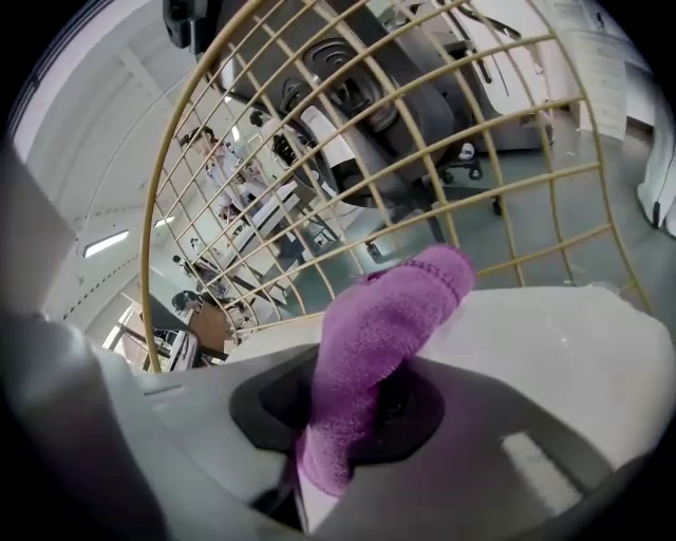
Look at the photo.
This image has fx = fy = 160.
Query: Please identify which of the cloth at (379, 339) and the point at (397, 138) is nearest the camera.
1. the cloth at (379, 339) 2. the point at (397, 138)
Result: 1. the cloth at (379, 339)
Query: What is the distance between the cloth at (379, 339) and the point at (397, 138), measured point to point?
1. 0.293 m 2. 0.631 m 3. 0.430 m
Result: 3. 0.430 m
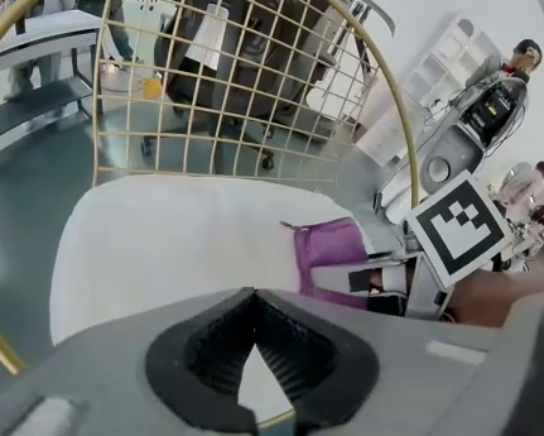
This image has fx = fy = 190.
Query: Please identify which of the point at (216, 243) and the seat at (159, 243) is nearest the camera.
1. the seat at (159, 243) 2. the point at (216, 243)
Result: 1. the seat at (159, 243)
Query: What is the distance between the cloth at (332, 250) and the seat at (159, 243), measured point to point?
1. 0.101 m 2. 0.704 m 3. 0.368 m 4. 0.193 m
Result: 4. 0.193 m
